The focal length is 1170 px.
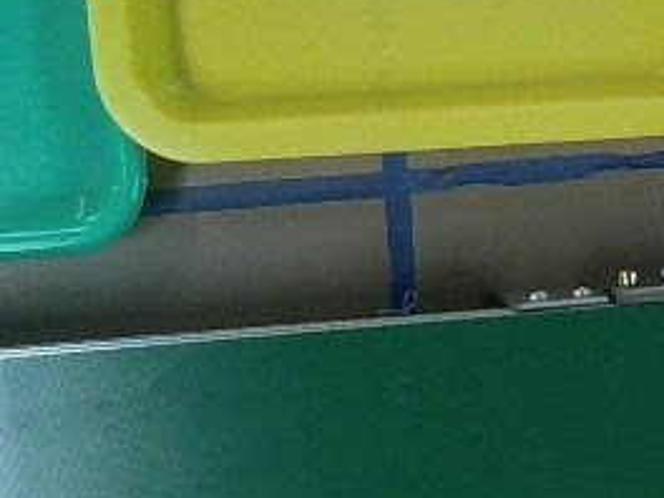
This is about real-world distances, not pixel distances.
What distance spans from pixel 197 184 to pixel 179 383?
9.6 centimetres

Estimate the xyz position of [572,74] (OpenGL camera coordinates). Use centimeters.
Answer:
(9.2, 6.7, -45.1)

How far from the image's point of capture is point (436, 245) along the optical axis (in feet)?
1.507

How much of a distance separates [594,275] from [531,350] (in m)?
0.081

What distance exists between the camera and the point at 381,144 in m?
0.431

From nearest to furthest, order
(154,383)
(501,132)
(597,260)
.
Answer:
(154,383), (501,132), (597,260)

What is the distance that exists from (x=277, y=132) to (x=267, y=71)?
0.035 metres

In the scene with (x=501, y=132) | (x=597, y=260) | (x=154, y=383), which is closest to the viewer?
(x=154, y=383)

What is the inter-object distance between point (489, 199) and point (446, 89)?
0.046 m

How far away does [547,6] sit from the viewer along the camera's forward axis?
1.475 ft

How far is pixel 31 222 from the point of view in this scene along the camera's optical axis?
44.9 cm

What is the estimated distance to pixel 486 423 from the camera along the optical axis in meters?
0.392

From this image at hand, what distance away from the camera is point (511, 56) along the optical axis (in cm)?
45.1

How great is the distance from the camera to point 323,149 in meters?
0.432

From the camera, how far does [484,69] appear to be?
452mm

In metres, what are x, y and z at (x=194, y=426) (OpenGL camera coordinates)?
(-0.046, -0.060, -0.397)

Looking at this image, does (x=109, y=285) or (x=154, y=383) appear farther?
(x=109, y=285)

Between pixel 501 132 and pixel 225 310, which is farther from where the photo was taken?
pixel 225 310

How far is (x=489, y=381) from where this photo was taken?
39.1 cm

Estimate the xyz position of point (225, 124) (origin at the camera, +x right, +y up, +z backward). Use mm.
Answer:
(-38, 45, -433)

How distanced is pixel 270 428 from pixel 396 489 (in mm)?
48

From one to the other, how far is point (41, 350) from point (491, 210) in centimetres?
17.7
